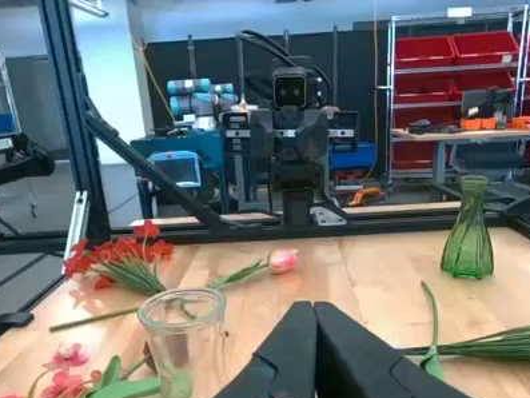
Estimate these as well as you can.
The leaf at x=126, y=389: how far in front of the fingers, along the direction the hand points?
about 0.211 m
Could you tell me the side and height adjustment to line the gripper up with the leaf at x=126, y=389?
left by 0.140 m, down by 0.196 m
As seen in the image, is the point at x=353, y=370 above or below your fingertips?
below
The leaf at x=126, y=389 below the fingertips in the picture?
yes
